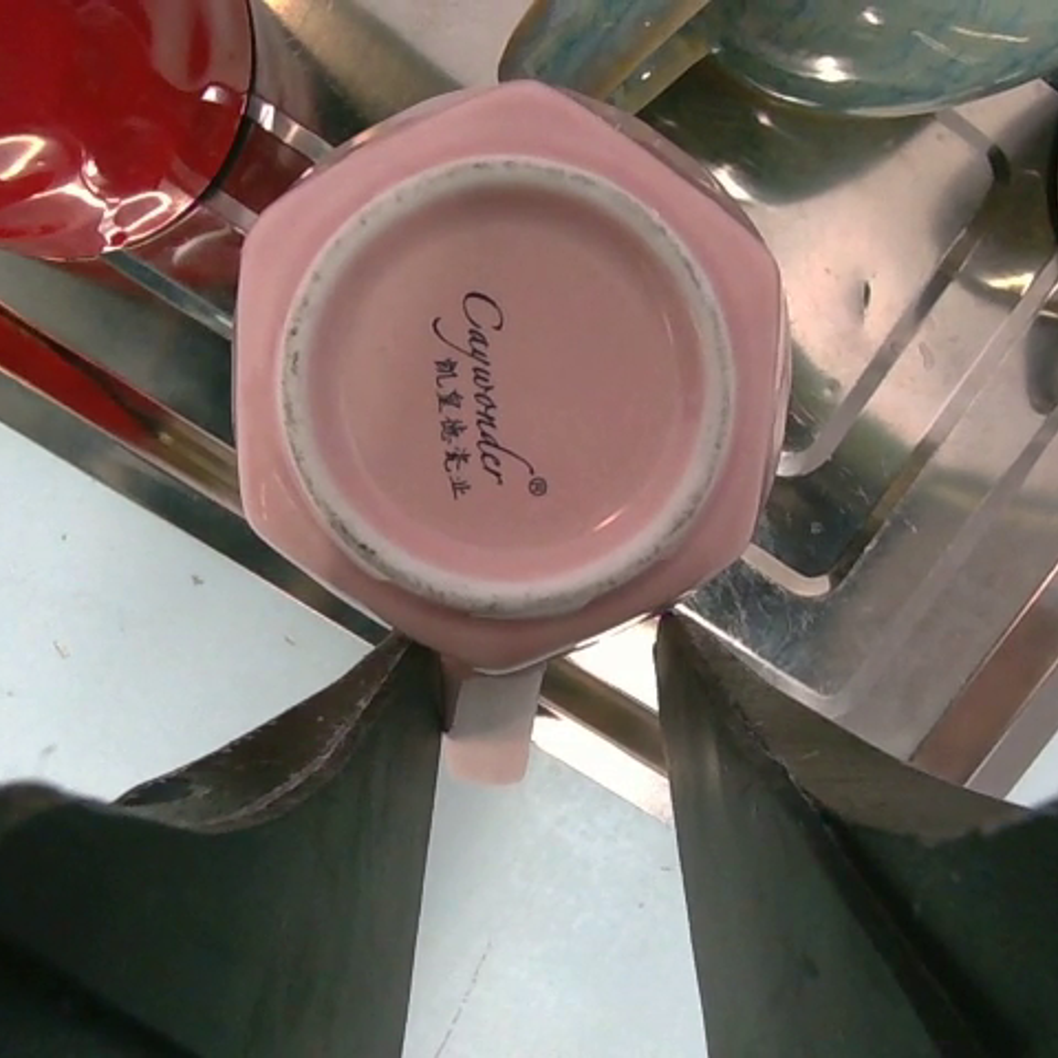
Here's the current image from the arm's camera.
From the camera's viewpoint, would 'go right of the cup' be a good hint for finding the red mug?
no
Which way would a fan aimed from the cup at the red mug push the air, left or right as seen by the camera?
left
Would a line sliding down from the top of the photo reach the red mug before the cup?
yes
